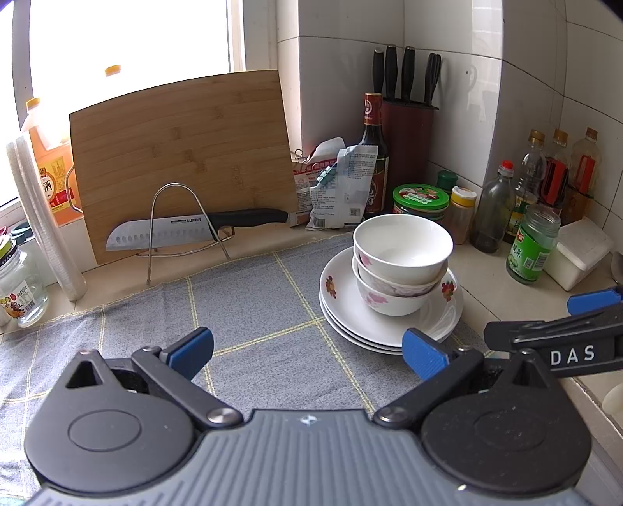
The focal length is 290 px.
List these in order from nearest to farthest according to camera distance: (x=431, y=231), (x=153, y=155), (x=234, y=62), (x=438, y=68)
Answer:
(x=431, y=231), (x=153, y=155), (x=438, y=68), (x=234, y=62)

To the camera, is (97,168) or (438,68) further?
(438,68)

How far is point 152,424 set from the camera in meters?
0.048

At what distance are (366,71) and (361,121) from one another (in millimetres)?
109

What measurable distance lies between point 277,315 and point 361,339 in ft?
0.405

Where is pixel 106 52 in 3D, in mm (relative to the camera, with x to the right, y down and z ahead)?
(-379, -395, 333)

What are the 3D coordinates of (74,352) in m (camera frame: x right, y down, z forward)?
(-0.326, 0.126, 0.294)

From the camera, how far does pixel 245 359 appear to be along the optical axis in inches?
12.35

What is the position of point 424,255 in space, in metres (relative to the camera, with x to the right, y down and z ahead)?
(0.134, -0.009, 0.317)

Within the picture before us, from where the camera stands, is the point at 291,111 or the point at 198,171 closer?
the point at 198,171

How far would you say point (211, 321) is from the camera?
0.359m

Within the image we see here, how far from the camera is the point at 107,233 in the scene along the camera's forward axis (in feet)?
1.193

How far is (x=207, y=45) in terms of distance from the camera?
1.531ft

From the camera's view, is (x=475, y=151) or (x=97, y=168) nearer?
(x=97, y=168)

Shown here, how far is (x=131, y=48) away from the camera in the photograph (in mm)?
368

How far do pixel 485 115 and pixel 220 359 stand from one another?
1.814 feet

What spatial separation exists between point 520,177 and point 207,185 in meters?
0.556

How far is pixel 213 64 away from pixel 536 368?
0.693 metres

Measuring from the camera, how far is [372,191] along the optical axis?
1.672 ft

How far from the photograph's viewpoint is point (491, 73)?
0.337 meters

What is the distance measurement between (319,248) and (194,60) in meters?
0.481

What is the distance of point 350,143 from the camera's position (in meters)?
0.553

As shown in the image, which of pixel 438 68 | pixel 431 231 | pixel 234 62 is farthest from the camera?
pixel 234 62
